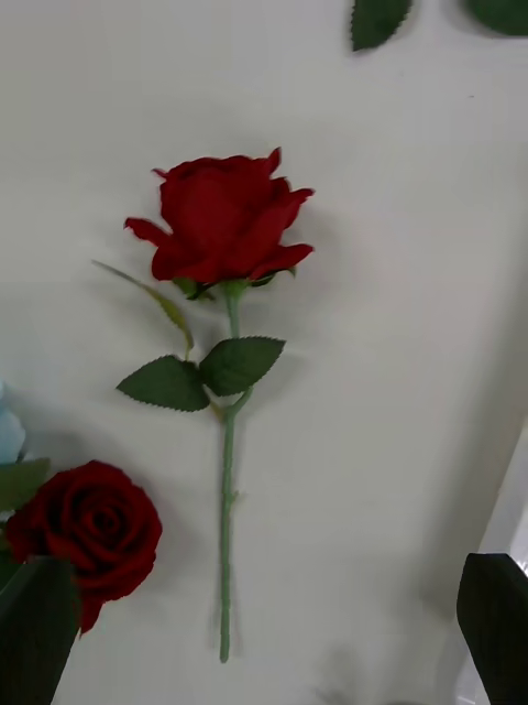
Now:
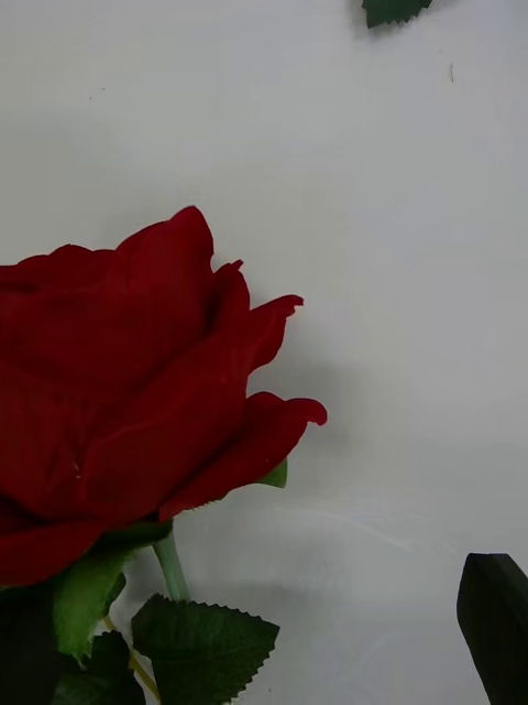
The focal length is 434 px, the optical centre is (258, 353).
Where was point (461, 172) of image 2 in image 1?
[401, 134]
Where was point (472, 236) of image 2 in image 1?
[404, 172]
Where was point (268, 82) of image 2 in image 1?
[296, 81]
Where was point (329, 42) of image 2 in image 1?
[331, 59]
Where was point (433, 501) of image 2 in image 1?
[366, 323]
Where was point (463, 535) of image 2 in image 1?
[382, 346]
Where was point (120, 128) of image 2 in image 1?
[217, 105]
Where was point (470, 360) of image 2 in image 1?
[395, 244]
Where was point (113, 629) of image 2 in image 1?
[188, 367]
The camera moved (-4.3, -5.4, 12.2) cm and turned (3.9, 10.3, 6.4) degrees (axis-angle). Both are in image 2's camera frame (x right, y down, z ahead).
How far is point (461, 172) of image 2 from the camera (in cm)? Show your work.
Same point in image 1: (401, 134)
Lens distortion: small
With the camera's turn undone = (401, 134) rotated by (-3.9, -10.3, -6.4) degrees = (294, 168)
Shift in x = 294 - 461 = -167 px
Pixels from centre = 294 - 258 = 36 px
Depth = (focal length * move right - pixels from centre * move ahead) / shift = (434 * (-4.3) - 36 * 12.2) / (-167) = (-1866.2 - 439.2) / (-167) = -2305.4 / (-167) = 13.8 cm
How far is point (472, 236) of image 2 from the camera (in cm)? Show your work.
Same point in image 1: (404, 172)
Lens distortion: small
With the camera's turn undone = (404, 172) rotated by (-3.9, -10.3, -6.4) degrees = (301, 202)
Shift in x = 301 - 472 = -171 px
Pixels from centre = 301 - 258 = 43 px
Depth = (focal length * move right - pixels from centre * move ahead) / shift = (434 * (-4.3) - 43 * 12.2) / (-171) = (-1866.2 - 524.6) / (-171) = -2390.8 / (-171) = 14.0 cm
